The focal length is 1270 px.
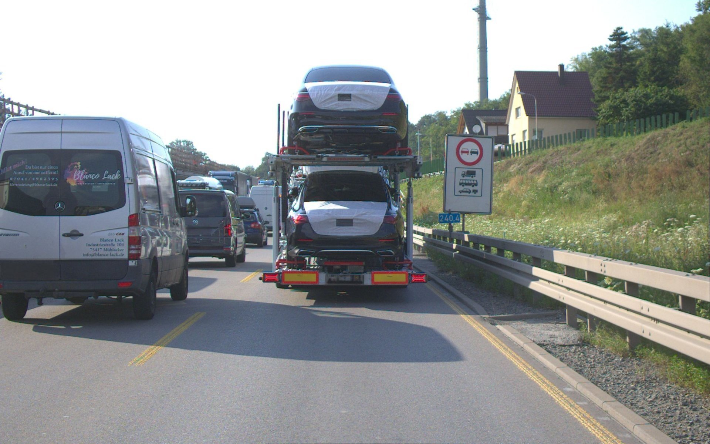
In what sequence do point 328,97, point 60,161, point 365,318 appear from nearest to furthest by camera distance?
point 60,161, point 365,318, point 328,97

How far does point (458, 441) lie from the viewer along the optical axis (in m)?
8.28

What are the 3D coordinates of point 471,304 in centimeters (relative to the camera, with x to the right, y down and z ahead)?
(183, 133, 1954)

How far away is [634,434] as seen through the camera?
845cm

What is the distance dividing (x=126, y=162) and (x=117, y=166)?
151 millimetres

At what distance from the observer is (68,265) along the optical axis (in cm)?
1514

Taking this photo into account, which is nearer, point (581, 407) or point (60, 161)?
point (581, 407)

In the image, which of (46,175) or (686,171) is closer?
(46,175)

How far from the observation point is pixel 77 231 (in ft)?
49.5

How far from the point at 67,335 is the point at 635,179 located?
54576mm

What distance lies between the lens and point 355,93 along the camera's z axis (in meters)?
18.9

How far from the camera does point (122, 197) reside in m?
15.2

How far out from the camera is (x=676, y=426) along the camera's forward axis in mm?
8609

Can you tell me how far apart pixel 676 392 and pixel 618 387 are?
1.90 feet

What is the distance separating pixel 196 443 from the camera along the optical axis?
320 inches

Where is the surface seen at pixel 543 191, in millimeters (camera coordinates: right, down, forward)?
(11564, -1542, 76595)

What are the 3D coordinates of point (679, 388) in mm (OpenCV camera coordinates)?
(2622, 1362, 10177)

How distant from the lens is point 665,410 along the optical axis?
933cm

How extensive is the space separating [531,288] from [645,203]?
38199 millimetres

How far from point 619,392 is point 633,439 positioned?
1.98m

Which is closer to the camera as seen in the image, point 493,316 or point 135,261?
point 135,261

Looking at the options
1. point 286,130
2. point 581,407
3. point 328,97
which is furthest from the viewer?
point 286,130

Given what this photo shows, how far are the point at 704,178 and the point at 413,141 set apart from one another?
4036 centimetres
